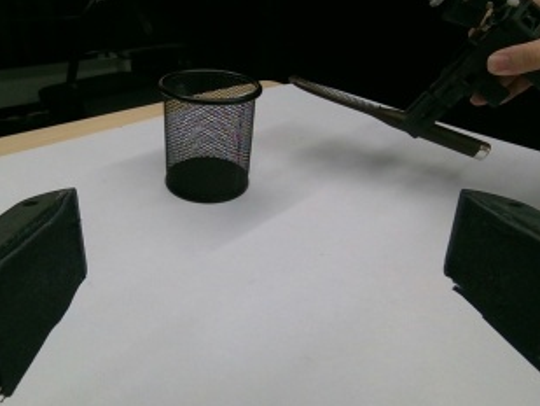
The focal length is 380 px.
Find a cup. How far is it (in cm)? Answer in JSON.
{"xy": [196, 179], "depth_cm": 34.1}
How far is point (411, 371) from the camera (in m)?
0.220
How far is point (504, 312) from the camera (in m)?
0.082
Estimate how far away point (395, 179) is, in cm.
41.6
